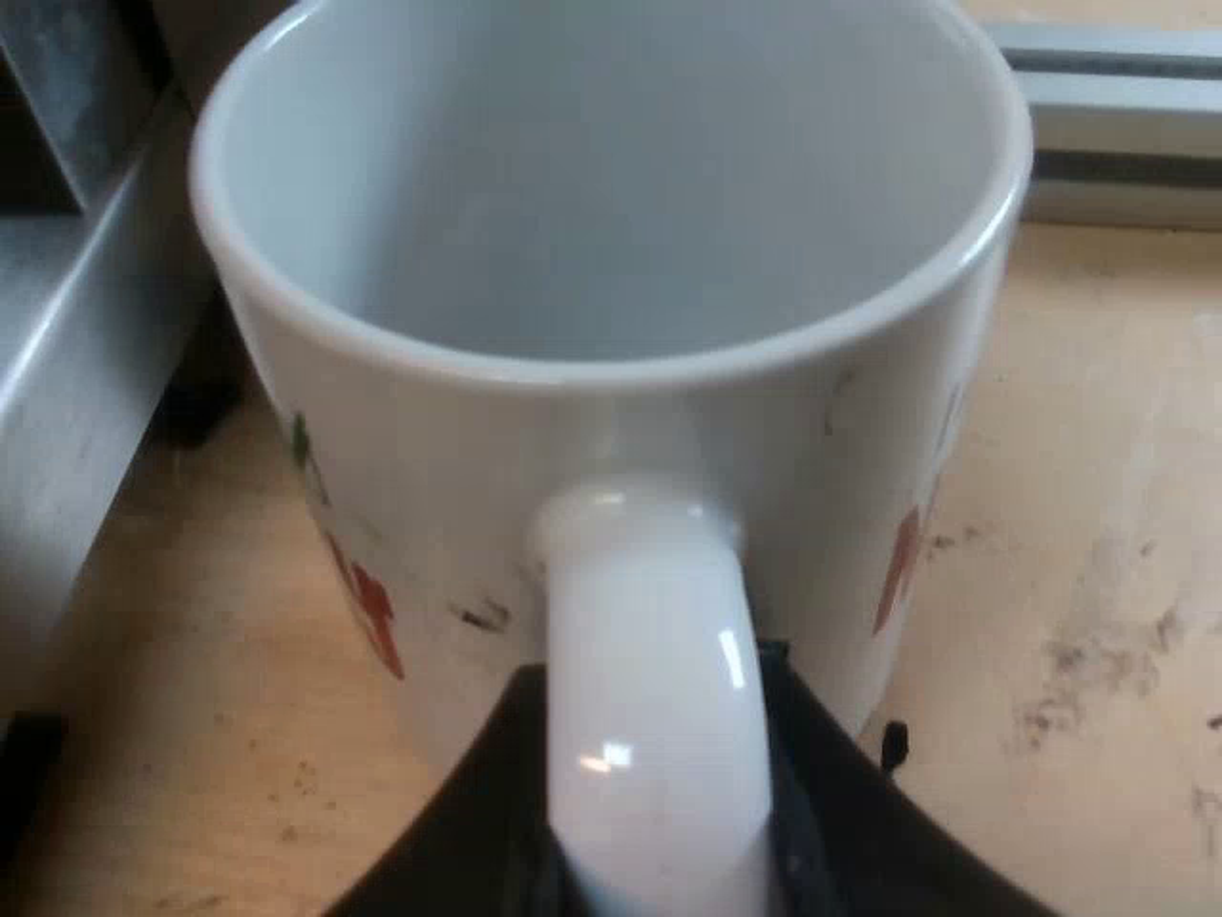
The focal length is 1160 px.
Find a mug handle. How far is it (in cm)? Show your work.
Location: (659, 782)
Endpoints: (549, 704), (760, 694)
Apparent span = √((760 - 549)² + (704 - 694)²) = 211 px
Physical span ≈ 1.6 cm
Depth = focal length · physical span / apparent span = 1160 · 1.6 / 211 = 8.8 cm
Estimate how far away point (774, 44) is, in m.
0.149
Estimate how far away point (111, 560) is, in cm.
21.7
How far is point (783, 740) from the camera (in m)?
0.088
